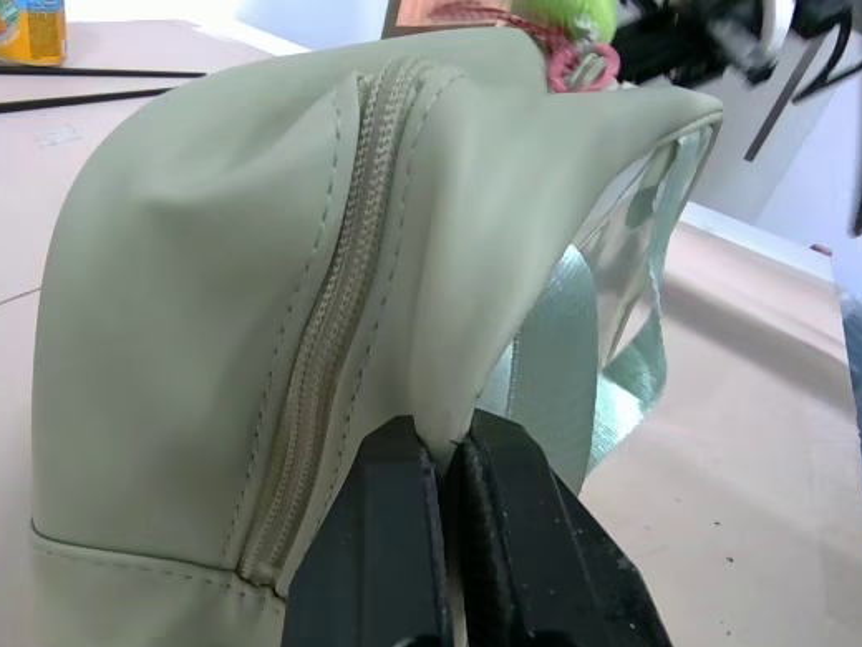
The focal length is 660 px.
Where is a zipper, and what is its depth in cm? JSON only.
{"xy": [387, 92], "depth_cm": 9.8}
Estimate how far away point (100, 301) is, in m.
0.102
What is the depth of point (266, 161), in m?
0.097
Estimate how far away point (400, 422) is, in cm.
9.3
